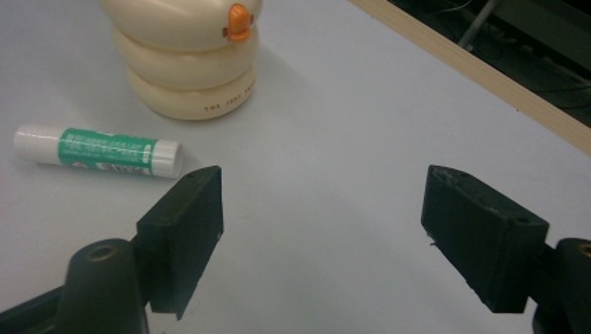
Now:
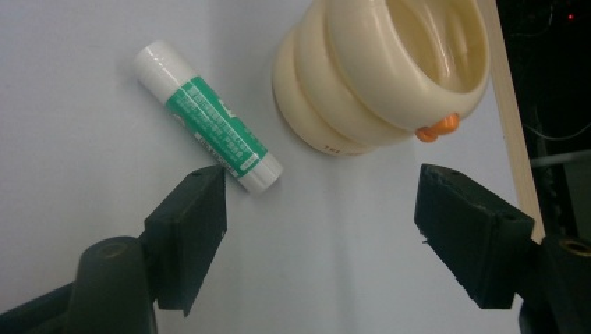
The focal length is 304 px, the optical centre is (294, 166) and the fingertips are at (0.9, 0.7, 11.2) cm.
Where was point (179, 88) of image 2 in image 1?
[58, 141]
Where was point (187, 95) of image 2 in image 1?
[68, 141]
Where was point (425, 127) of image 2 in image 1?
[225, 29]
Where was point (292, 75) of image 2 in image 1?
[140, 81]
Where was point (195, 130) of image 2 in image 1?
[94, 162]
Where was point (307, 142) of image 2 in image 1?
[194, 119]
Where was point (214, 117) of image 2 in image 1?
[98, 142]
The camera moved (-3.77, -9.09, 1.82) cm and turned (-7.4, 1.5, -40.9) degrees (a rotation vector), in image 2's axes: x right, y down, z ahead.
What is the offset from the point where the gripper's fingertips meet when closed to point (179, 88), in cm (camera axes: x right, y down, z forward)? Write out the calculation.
Same point in image 1: (58, 141)
Lens distortion: small
Corrected for the turn = (58, 141) rotated by (7.4, -1.5, 40.9) degrees = (126, -61)
Shift in y = -61 - 88 = -149 px
Pixels from centre = -61 - 166 = -227 px
Depth = (focal length · move down - pixels from centre · move ahead) / shift = (304 · (-9.09) - (-227) · 1.82) / (-149) = (-2763.36 - (-413.14)) / (-149) = -2350.22 / (-149) = 15.8 cm
Right of the camera = (x - centre x) · depth / focal length = (179 - 294) · 15.8 / 304 = -6.0 cm
Down from the camera = (y - centre y) · depth / focal length = (88 - 166) · 15.8 / 304 = -4.1 cm
From the fingertips = (right, down, depth) - fingertips = (-6.0, -4.1, 15.8) - (0.9, 0.7, 11.2) = (-6.9, -4.8, 4.6) cm
Is that point where the fingertips would close? no
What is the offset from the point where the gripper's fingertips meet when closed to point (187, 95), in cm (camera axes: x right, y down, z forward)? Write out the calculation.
Same point in image 1: (68, 141)
Lens distortion: small
Corrected for the turn = (68, 141) rotated by (7.4, -1.5, 40.9) degrees = (135, -53)
Shift in y = -53 - 95 = -148 px
Pixels from centre = -53 - 166 = -219 px
Depth = (focal length · move down - pixels from centre · move ahead) / shift = (304 · (-9.09) - (-219) · 1.82) / (-148) = (-2763.36 - (-398.58)) / (-148) = -2364.78 / (-148) = 16.0 cm
Right of the camera = (x - centre x) · depth / focal length = (187 - 294) · 16.0 / 304 = -5.6 cm
Down from the camera = (y - centre y) · depth / focal length = (95 - 166) · 16.0 / 304 = -3.7 cm
From the fingertips = (right, down, depth) - fingertips = (-5.6, -3.7, 16.0) - (0.9, 0.7, 11.2) = (-6.5, -4.4, 4.8) cm
Is that point where the fingertips would close? no
